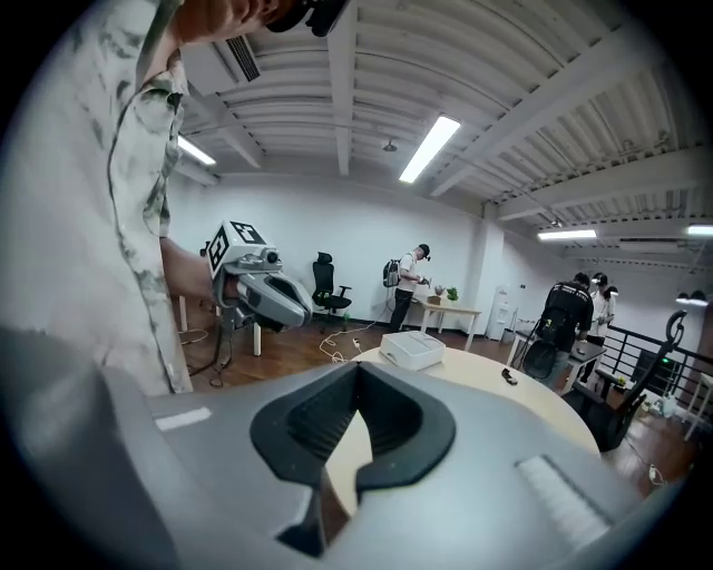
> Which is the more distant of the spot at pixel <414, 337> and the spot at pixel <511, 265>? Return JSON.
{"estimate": "spot at pixel <511, 265>"}
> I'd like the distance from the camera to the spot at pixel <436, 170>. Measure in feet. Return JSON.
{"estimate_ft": 8.0}
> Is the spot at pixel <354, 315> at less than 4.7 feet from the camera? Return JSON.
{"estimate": false}
